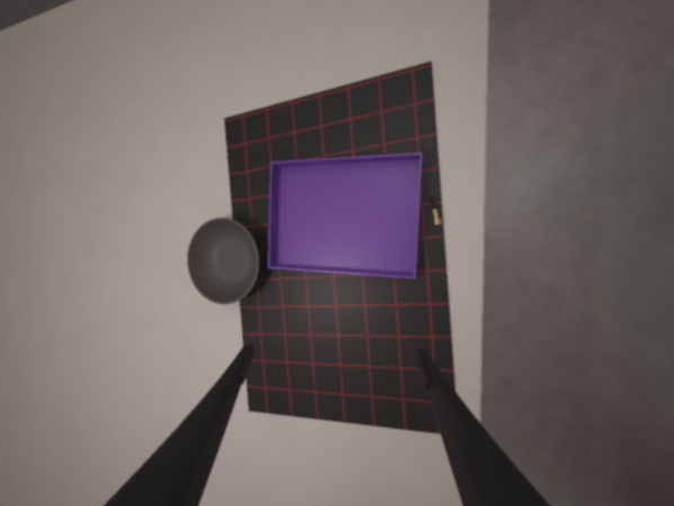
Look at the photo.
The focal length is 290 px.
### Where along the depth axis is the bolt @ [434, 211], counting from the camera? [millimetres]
336 mm

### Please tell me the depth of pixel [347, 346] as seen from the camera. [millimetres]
379 mm

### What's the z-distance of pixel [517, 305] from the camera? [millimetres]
885 mm

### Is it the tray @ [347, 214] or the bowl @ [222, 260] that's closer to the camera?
the tray

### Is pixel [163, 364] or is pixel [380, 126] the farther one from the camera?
pixel [163, 364]

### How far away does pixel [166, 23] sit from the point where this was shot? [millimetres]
462 mm

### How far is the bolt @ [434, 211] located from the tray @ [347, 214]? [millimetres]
105 mm

